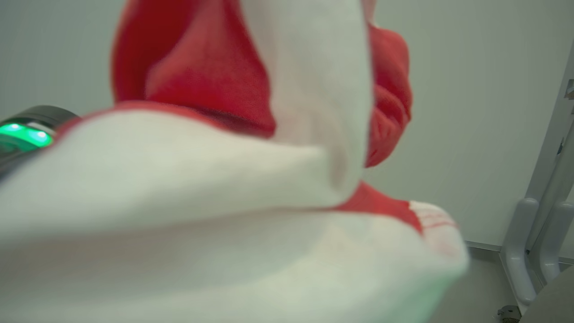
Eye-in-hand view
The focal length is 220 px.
please estimate depth for the surface at (x=484, y=233)
around 54.3 centimeters
How far into the scene is the surface at (x=523, y=111), counting from the camera?
around 41.4 centimeters
how far is the surface at (x=450, y=202) from the surface at (x=523, y=111) in real life
around 25.1 centimeters
distance the surface at (x=65, y=61) and the surface at (x=420, y=178)
around 91.9 centimeters
